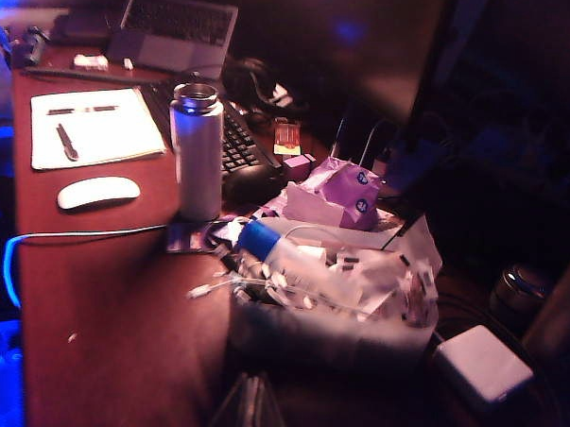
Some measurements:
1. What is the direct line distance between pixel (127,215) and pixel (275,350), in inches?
~13.1 inches
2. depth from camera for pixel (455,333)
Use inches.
~20.8 inches
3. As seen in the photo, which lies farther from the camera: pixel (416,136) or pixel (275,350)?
pixel (416,136)
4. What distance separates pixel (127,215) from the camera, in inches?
~26.0 inches
